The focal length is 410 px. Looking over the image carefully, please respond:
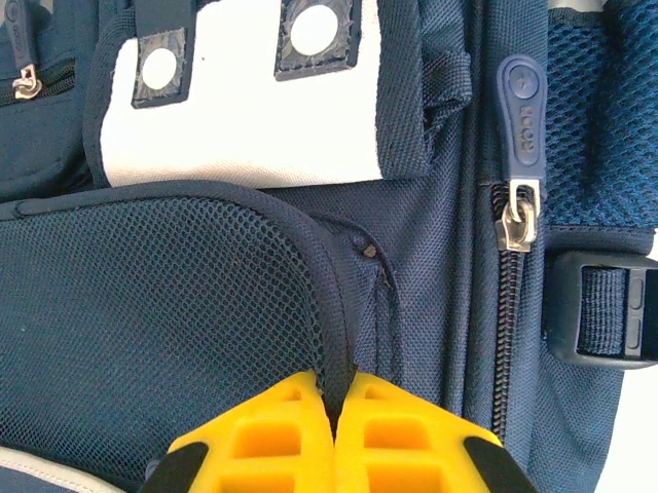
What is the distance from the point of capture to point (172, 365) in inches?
4.49

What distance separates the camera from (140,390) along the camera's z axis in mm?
118

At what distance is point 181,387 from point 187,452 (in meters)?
0.057

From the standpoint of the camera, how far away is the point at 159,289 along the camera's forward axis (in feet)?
0.353

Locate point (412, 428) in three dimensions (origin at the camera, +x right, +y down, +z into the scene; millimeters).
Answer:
(15, 33, 71)

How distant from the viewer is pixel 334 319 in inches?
3.24

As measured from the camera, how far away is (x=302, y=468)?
0.189ft

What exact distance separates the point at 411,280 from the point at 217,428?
6.5 cm

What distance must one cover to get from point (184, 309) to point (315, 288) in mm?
44

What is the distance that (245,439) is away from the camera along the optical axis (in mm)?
68

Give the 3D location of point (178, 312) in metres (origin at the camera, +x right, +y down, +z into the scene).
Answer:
(-0.041, 0.019, 0.108)

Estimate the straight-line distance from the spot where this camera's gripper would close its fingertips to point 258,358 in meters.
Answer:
0.022

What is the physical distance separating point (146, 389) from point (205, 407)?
1.9 cm

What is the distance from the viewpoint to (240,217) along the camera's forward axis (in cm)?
9.0

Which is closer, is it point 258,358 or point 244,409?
point 244,409

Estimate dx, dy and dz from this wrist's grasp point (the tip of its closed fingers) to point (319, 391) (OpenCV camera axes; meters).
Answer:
(-0.004, -0.005, -0.012)

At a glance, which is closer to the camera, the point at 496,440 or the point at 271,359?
the point at 496,440

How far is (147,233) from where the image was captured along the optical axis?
0.102 metres

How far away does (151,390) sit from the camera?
0.383ft

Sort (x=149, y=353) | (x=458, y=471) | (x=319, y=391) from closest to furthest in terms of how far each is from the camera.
(x=458, y=471) → (x=319, y=391) → (x=149, y=353)

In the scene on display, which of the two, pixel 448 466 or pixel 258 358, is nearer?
pixel 448 466

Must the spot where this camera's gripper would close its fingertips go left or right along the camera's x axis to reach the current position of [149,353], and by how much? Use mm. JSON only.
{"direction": "left", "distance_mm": 53}

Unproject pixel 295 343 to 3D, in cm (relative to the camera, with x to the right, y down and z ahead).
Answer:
(-0.8, 2.4, 9.7)

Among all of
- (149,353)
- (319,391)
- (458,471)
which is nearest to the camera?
(458,471)

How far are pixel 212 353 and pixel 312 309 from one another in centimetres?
4.1

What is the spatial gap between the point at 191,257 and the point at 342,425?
56mm
